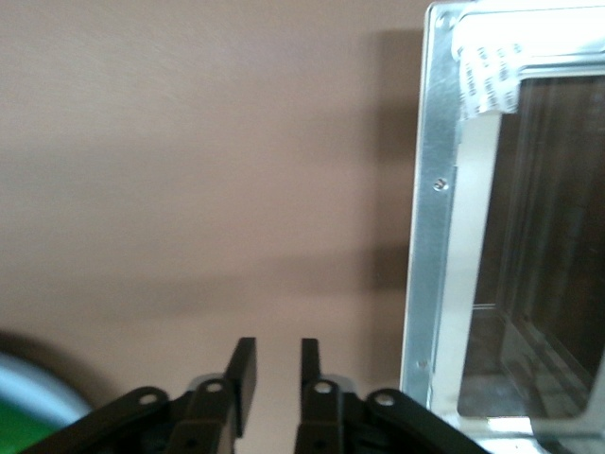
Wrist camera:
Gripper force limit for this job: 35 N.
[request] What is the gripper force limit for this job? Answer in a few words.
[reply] 35 N
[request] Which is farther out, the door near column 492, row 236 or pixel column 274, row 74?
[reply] the door near column 492, row 236
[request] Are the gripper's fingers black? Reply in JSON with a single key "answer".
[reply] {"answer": "yes"}
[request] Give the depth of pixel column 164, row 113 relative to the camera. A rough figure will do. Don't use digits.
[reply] twenty-one centimetres
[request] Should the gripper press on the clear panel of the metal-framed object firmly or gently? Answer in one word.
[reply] Gently
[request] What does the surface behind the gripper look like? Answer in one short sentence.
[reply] It is a plain, smooth beige-brown surface with soft shadows on it.
